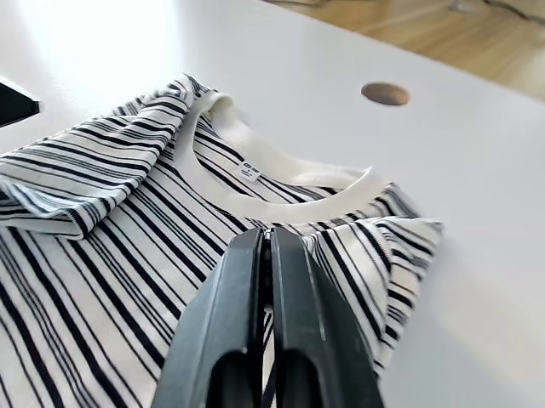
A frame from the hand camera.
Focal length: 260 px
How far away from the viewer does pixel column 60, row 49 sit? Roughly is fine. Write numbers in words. Twelve inches
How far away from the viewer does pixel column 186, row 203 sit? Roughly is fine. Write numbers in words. Seven inches
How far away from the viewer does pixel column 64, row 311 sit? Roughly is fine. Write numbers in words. Five inches
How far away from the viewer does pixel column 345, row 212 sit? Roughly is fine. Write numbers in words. Six inches
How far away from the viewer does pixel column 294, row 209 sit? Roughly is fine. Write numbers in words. Seven inches
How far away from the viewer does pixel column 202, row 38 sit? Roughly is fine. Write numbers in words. Fourteen inches
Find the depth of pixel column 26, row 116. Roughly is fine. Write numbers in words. Six inches
